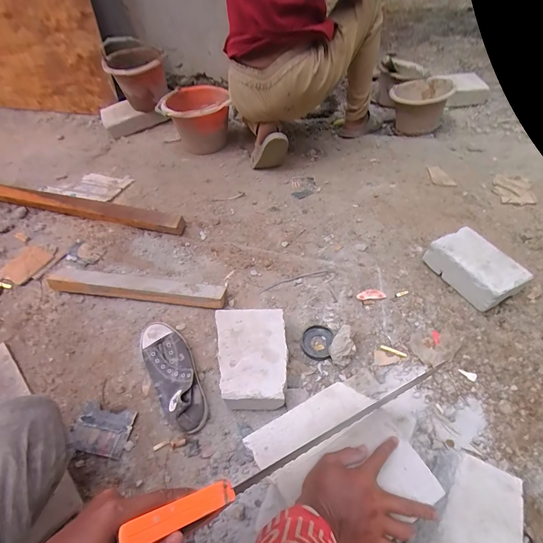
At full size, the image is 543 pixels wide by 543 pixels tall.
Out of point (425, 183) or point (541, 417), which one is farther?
point (425, 183)

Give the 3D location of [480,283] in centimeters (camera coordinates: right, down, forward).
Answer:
(50.0, 3.0, 73.4)

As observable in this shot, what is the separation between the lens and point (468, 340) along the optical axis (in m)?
0.71

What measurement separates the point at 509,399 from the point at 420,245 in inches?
17.61

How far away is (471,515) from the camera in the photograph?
45.0 cm

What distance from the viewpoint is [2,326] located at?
847 millimetres

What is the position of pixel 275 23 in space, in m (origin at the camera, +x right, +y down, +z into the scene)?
(0.011, -0.680, 0.843)

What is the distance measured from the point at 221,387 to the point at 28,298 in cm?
68.3

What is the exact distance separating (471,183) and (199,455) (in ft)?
3.89

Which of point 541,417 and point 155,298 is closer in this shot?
point 541,417

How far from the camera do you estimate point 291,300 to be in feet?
2.72

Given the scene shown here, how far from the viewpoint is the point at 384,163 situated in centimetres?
122.3

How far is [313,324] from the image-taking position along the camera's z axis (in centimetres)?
76.9

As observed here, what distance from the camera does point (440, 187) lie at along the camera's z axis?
1090mm

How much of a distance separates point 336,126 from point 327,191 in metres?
0.54

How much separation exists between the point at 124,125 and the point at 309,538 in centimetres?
176.6

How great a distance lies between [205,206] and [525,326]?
98.1 centimetres

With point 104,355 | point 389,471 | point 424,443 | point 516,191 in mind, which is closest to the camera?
point 389,471

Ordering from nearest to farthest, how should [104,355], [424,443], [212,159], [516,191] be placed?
[424,443] < [104,355] < [516,191] < [212,159]

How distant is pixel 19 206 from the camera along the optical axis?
118.3 cm

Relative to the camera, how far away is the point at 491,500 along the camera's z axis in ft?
1.51

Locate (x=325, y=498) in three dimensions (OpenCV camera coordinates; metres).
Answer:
(0.070, 0.295, 0.400)
